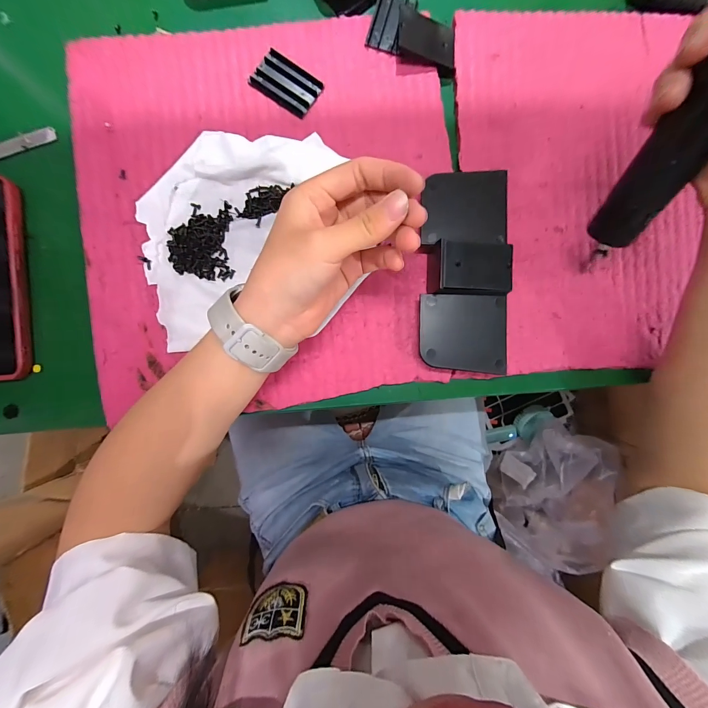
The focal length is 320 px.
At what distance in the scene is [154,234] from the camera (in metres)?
0.260

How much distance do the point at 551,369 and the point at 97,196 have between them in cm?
40.8

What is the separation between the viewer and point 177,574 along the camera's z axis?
241 mm

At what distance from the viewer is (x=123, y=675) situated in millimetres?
159

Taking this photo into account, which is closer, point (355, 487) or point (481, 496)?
point (355, 487)

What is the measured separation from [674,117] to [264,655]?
0.402 metres

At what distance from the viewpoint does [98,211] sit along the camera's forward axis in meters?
0.260

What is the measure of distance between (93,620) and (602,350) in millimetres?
409

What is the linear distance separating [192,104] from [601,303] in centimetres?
39.5

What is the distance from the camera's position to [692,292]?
0.219 metres

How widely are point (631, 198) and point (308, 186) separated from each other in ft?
0.716

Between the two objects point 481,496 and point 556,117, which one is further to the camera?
point 481,496

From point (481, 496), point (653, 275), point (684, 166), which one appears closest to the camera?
point (684, 166)

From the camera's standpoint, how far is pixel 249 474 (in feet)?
1.633

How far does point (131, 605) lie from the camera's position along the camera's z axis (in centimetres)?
19.1

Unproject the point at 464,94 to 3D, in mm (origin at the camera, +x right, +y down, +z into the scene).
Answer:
(99, -231, 283)

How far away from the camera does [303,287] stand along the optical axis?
0.594 feet

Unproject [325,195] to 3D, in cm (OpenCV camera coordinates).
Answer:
(-1.7, -9.7, 19.4)

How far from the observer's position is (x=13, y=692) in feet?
0.511

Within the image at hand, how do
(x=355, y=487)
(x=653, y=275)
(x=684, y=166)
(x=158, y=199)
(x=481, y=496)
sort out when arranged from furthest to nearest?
(x=481, y=496)
(x=355, y=487)
(x=653, y=275)
(x=158, y=199)
(x=684, y=166)

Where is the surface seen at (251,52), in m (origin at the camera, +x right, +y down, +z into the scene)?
(-0.087, -0.256, 0.270)

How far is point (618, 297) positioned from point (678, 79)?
6.39 inches

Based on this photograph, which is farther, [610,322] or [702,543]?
[610,322]
